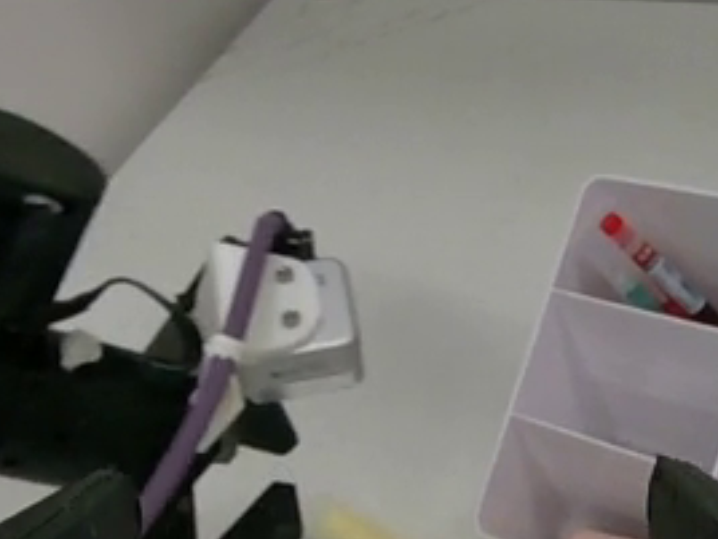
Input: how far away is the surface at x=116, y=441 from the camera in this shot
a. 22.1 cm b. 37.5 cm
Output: b
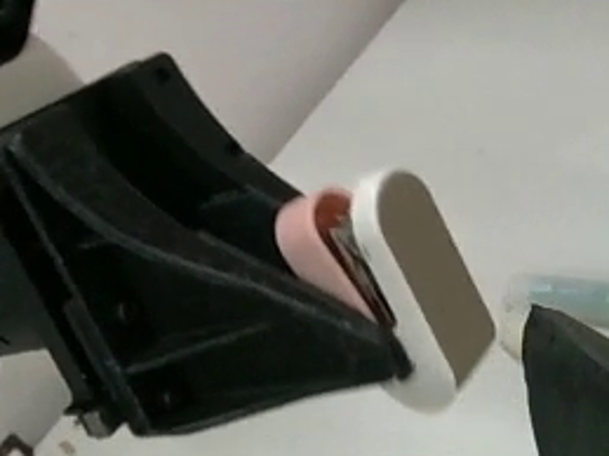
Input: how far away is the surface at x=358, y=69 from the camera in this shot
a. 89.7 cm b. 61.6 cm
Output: a
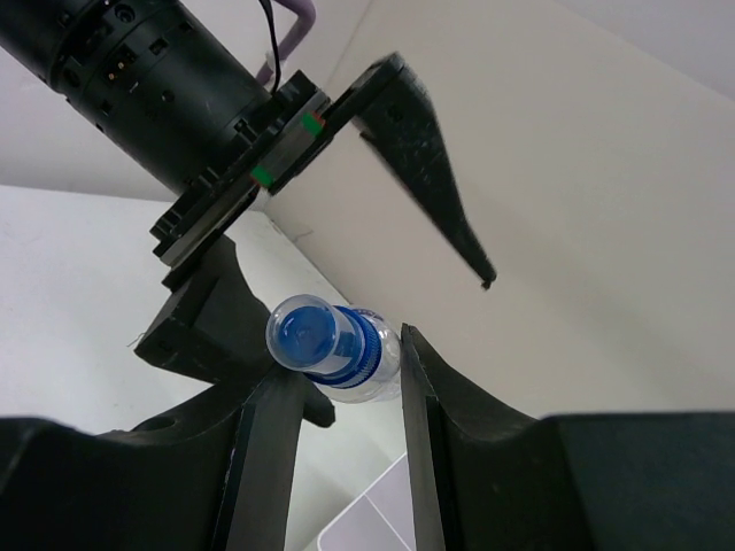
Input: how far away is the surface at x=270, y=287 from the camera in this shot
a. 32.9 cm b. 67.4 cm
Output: b
